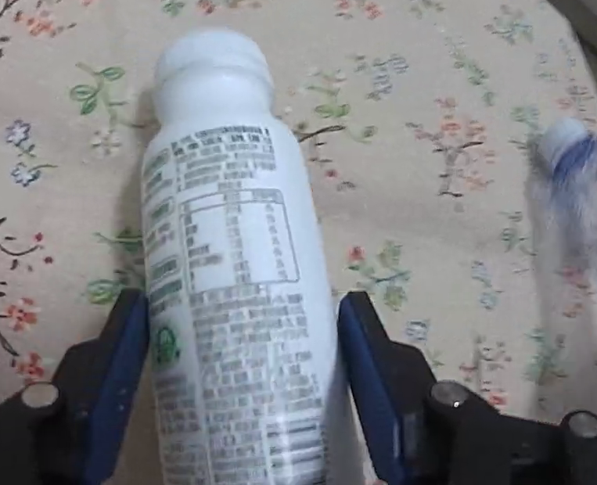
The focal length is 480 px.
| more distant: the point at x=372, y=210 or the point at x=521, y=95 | The point at x=521, y=95 |
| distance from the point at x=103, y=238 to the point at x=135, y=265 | 1.4 centimeters |
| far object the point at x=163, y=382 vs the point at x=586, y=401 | The point at x=586, y=401 |
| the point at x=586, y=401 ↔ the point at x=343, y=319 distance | 21.4 centimeters |
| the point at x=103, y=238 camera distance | 14.8 centimeters |
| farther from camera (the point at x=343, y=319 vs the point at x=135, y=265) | The point at x=135, y=265 |
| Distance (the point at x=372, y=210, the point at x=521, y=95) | 14.1 centimeters |
